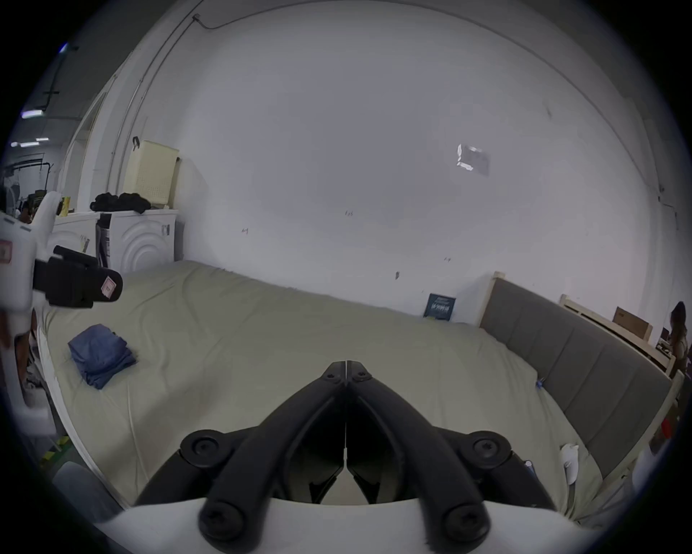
(1) Estimate depth: point (508,308). In centimetres, please.
Solution: 81
(2) What is the depth value of point (429,391) in centimetres?
Solution: 49
(3) What's the distance from my viewpoint to point (342,252) in centimetres?
Solution: 116
(4) How far is point (209,148) away from point (296,245) in centimetres?
Solution: 107
(5) Say the depth of point (209,148). In centimetres, please.
Solution: 111
(6) From point (393,127), how far is point (429,391) in centimetres?
Solution: 129
(7) Calculate the distance from point (225,148) to point (508,308). In centimetres, please.
Solution: 200
(8) From this vantage point, how far off is point (225,148) in centimetres?
Solution: 110
